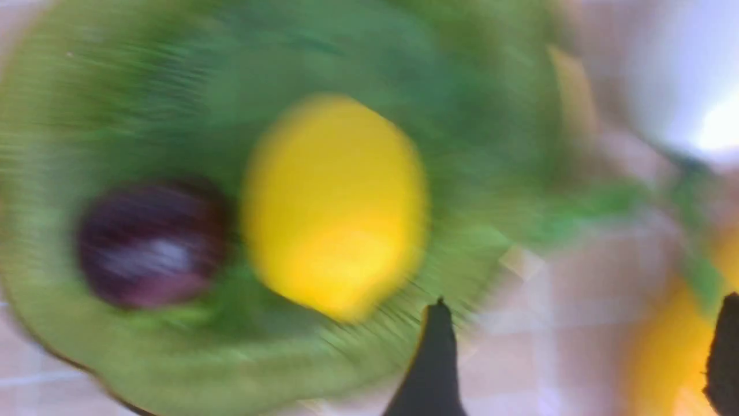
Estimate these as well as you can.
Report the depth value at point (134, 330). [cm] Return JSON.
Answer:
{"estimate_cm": 23.0}
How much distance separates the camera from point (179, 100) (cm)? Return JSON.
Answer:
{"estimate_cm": 25.9}
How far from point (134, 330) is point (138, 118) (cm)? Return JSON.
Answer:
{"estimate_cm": 10.2}
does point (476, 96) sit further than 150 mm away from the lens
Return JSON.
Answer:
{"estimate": true}
